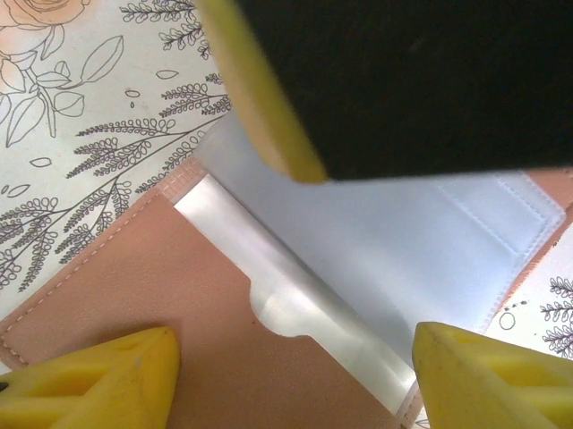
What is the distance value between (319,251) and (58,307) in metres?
0.076

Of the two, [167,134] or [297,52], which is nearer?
[297,52]

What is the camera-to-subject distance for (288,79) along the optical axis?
1.51 inches

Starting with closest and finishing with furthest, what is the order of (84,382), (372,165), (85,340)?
(372,165)
(84,382)
(85,340)

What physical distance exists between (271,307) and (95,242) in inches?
2.18

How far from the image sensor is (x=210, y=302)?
0.338 ft

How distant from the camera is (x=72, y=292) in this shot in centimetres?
9.8

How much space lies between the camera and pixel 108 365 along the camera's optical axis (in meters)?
0.071

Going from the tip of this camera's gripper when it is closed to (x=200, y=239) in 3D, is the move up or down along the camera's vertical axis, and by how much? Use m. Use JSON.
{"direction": "up", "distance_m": 0.027}

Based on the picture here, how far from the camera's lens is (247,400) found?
0.099 meters

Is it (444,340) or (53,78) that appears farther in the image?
(53,78)

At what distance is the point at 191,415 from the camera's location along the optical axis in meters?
0.096

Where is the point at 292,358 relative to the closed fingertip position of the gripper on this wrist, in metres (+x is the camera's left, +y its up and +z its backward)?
(0.001, -0.008, -0.010)

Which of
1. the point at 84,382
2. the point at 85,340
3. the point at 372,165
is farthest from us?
the point at 85,340

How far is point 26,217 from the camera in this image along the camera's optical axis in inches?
3.93

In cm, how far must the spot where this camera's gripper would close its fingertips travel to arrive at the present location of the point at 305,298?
1.8

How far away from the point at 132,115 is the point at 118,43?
1.07 inches

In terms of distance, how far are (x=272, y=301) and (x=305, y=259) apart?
0.017m

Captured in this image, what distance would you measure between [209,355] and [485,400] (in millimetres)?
70

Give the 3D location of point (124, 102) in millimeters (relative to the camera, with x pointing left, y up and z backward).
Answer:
(54, 37, -112)

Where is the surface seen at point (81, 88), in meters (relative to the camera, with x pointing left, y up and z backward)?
(0.067, 0.041, -0.111)

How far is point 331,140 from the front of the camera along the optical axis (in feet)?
0.124

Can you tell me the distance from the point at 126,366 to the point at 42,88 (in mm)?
92

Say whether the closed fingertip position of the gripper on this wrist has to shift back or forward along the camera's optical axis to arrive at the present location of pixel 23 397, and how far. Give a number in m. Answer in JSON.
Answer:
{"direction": "back", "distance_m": 0.032}

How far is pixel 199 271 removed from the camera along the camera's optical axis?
0.105 m

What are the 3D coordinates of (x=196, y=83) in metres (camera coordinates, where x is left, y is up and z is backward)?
(0.032, 0.045, -0.118)
